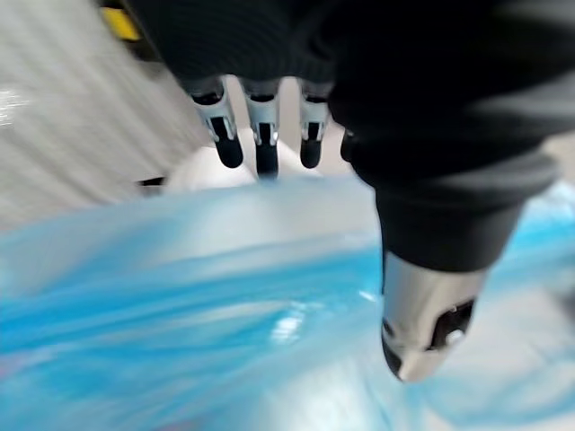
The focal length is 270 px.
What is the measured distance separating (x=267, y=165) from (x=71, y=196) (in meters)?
0.857

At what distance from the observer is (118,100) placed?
1014 millimetres

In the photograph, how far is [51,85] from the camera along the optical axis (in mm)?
819

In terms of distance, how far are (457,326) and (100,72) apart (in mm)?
1309

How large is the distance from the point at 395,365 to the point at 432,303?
35mm

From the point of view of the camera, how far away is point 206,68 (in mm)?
74

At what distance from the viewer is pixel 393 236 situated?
6.1cm

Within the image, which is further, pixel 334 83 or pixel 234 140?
pixel 234 140

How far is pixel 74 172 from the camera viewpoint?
80.3cm

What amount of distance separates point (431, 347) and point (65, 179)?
0.995 meters

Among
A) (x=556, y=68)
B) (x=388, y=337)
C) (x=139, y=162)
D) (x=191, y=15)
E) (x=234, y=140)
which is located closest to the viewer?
(x=556, y=68)

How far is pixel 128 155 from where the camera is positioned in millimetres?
999

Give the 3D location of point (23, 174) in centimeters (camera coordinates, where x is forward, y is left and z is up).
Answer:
(67.3, 68.1, 11.8)

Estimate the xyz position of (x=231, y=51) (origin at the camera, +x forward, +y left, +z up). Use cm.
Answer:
(6.6, 1.6, 4.1)

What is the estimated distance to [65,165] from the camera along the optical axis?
784 millimetres

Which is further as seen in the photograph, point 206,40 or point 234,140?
point 234,140

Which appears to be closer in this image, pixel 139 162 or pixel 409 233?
pixel 409 233

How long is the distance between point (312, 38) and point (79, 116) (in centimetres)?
111.8

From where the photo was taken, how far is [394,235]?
6.0cm

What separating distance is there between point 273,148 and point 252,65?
0.107 metres

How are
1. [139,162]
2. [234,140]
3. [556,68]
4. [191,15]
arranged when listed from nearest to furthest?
[556,68] → [191,15] → [234,140] → [139,162]

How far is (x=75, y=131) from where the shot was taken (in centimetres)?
84.3

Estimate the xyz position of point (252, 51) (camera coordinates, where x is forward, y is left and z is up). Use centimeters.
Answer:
(6.4, 1.0, 4.0)
